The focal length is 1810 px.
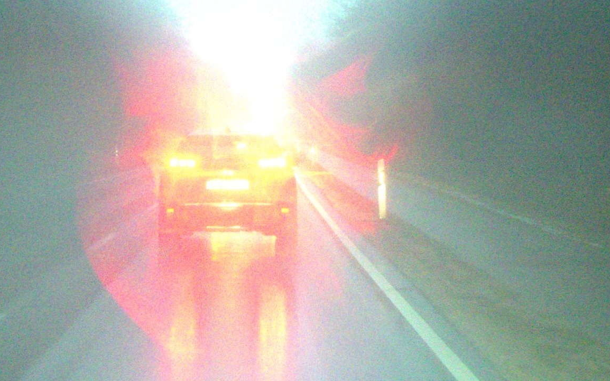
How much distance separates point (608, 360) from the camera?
41.9 ft

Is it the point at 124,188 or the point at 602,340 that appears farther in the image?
the point at 124,188

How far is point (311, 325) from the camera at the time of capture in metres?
21.7

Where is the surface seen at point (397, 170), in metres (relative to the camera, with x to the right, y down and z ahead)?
(1.65, -0.35, 32.36)

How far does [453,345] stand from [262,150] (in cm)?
894

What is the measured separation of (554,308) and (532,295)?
934 mm

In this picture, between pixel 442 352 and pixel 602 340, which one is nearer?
pixel 442 352

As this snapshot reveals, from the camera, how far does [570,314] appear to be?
15.5 meters

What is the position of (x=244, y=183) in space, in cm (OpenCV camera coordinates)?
(-72, -9, 2156)

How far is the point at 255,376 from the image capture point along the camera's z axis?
21543mm

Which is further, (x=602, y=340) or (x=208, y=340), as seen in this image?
(x=208, y=340)

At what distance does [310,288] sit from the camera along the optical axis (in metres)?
21.8

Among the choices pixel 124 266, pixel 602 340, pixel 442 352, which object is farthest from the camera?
pixel 124 266

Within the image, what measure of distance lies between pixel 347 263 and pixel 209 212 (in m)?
1.75

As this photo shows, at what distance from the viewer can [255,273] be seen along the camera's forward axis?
71.3ft

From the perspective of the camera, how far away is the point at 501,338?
13.6m

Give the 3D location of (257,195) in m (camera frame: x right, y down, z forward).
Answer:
(-0.56, 0.06, 21.62)

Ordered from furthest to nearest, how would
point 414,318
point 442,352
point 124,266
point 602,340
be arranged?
point 124,266 > point 414,318 > point 602,340 > point 442,352

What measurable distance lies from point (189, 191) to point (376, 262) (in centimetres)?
253

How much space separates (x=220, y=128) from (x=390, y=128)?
1099 cm

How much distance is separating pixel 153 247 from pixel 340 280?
226 cm

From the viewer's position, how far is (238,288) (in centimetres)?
2171

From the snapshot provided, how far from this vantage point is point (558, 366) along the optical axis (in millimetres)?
12176
